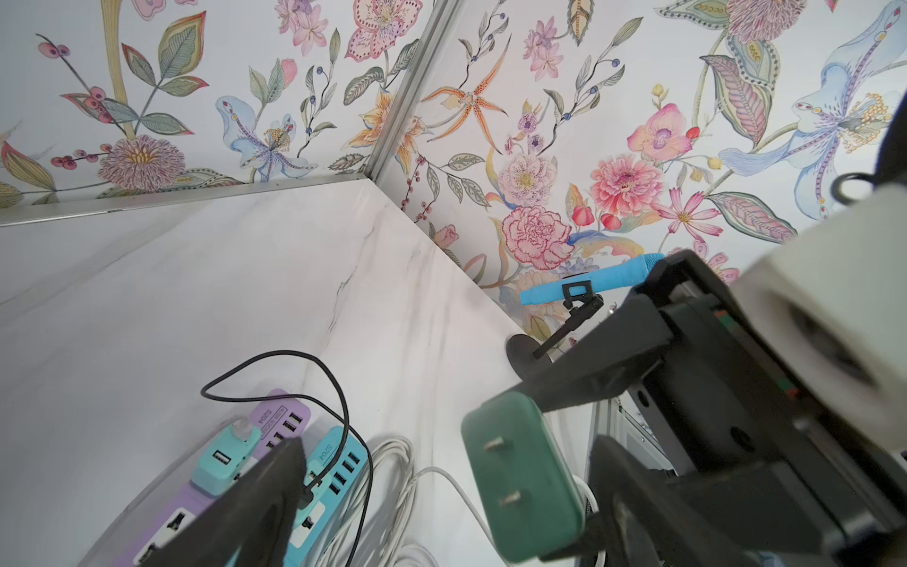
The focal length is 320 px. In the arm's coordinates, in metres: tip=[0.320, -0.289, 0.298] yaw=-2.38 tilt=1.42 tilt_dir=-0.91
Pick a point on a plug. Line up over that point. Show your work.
Plug: pixel (519, 476)
Going straight down, the gripper lands: below the picture
Offset right in the picture ≈ 0.016 m
Offset up in the picture ≈ -0.007 m (measured in the arm's xy plane; from this camera angle, the point appears above the landing spot)
Picture right, in the arm's axes = (cos(yaw), sin(yaw)) = (cos(-2.38), sin(-2.38)) = (-0.724, -0.690)
Picture up, in the arm's axes = (-sin(yaw), cos(yaw)) = (0.690, -0.724)
Move = offset right × picture right + offset up × picture up = 0.016 × (-0.724, -0.690) + (-0.007) × (0.690, -0.724) = (-0.016, -0.006) m
New position = tip + move = (0.320, -0.289) + (-0.016, -0.006) = (0.304, -0.295) m
Distance to move = √((-0.016)² + (-0.006)²) = 0.017 m
Lined up before the move (within 0.02 m)? 0.017 < 0.02, so yes
